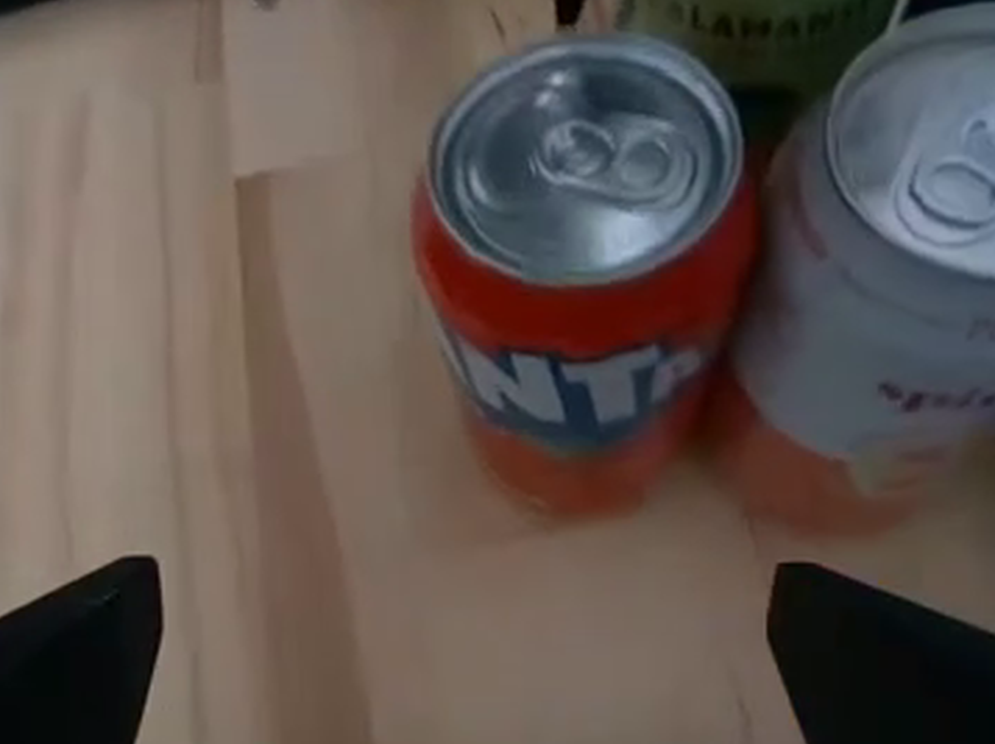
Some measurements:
Q1. If a robot asked for the rightmost of the orange can located at [581, 271] and the white can located at [971, 246] picked the orange can located at [581, 271], did it make a mistake?
A1. yes

Q2. Would nudging the orange can located at [581, 271] leftward in the camera's view give it more room from the white can located at [971, 246]?
A2. yes

